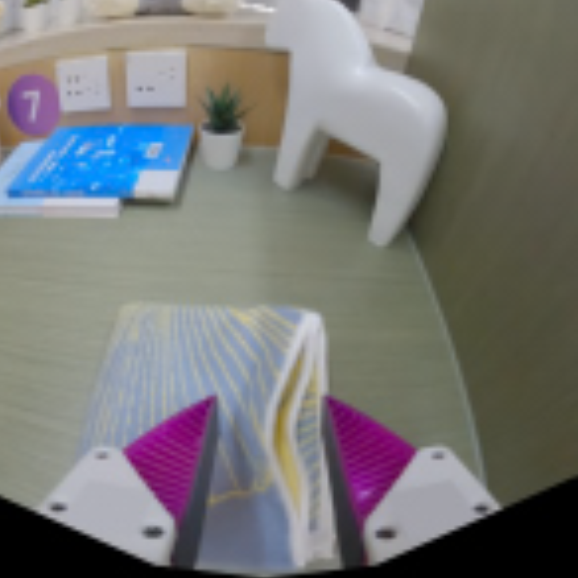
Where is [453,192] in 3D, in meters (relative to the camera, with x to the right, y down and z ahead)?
(0.178, -0.100, 0.331)

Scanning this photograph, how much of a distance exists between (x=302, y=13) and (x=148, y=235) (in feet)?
0.986

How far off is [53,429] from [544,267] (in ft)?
1.296

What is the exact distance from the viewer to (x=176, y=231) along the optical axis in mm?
362

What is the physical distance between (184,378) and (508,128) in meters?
0.340

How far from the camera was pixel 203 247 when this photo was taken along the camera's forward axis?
1.164 feet

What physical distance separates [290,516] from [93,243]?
1.062 feet

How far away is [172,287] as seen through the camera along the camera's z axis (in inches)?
12.47

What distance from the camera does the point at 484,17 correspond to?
0.214 metres

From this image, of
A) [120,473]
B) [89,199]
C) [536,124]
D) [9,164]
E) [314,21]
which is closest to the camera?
[120,473]

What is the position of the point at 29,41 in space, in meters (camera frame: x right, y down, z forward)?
(-0.384, -0.365, 0.295)

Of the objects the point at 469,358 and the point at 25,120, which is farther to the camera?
the point at 25,120

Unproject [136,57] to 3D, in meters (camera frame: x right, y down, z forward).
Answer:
(-0.204, -0.313, 0.358)

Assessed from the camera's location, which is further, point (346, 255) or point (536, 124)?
point (346, 255)

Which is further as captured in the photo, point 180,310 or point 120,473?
point 180,310

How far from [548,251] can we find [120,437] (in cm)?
33.7

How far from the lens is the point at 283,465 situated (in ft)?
0.717

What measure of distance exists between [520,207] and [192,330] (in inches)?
11.41

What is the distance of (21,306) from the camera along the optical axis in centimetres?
26.4

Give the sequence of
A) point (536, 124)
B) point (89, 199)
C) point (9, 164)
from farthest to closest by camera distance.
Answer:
1. point (9, 164)
2. point (89, 199)
3. point (536, 124)

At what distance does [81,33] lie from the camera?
31.4cm

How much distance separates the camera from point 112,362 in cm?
24.4

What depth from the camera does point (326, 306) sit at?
334mm
